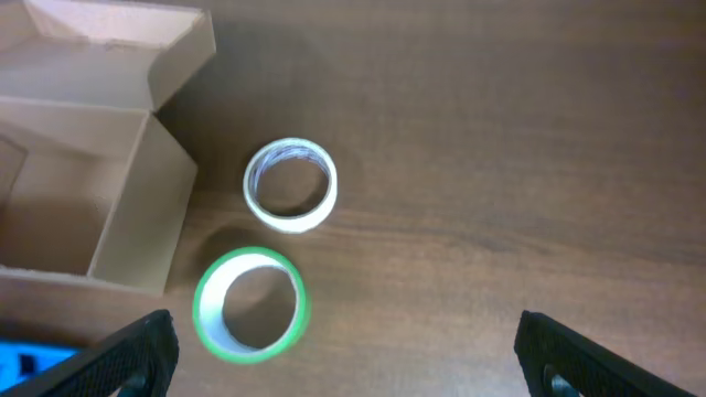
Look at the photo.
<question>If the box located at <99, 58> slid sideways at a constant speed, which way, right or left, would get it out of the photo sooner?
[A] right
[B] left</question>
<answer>B</answer>
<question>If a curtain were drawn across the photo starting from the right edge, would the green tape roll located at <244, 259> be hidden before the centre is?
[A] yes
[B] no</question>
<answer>B</answer>
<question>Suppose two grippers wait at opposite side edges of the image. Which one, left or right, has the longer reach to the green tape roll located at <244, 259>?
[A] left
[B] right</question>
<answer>B</answer>
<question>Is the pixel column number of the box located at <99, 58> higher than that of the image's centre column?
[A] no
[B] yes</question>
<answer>A</answer>
